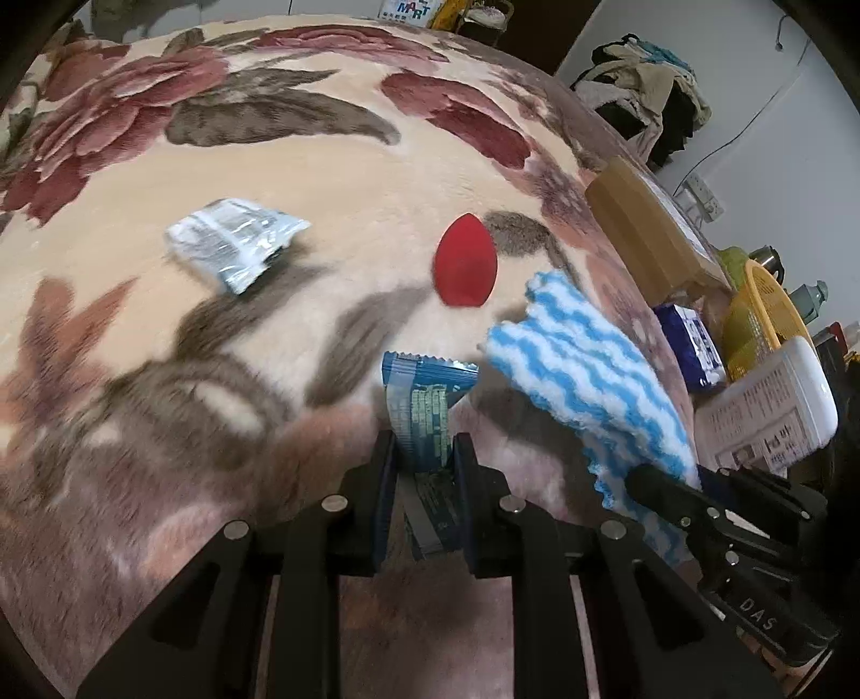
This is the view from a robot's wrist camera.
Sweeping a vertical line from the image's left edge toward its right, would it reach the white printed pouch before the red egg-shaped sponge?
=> yes
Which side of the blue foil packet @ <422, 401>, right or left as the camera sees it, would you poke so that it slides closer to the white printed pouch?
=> right
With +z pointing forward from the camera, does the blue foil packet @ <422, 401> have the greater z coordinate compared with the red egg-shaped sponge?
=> no
